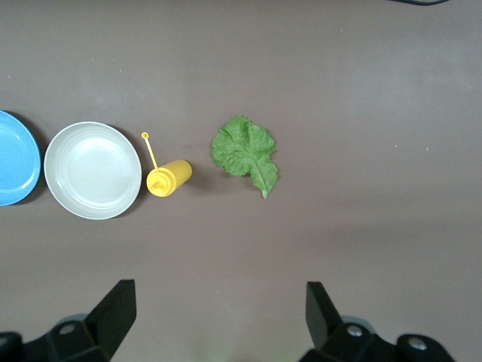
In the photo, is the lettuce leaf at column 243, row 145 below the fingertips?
no
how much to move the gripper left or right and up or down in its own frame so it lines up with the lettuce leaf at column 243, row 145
right: 0.02 metres; up: 0.08 metres
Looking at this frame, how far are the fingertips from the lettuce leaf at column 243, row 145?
0.43 metres
